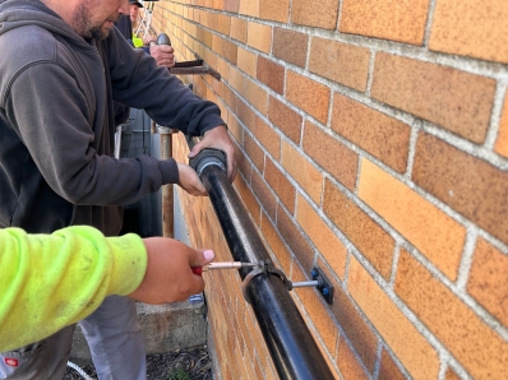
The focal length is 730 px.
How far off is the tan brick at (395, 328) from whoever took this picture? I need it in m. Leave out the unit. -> 1.052
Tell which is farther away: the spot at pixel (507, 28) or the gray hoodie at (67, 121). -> gray hoodie at (67, 121)
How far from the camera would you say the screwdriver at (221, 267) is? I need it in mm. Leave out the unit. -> 1218
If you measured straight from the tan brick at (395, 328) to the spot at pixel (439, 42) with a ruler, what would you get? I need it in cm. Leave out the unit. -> 40.9
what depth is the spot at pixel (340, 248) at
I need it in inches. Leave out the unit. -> 46.5
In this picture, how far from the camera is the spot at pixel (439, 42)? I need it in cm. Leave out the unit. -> 96.0
